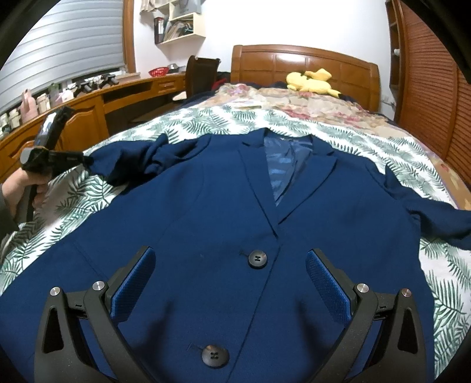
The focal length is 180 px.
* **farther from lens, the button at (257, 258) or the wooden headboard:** the wooden headboard
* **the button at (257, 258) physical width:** 0.02 m
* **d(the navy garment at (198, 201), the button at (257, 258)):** 0.11 m
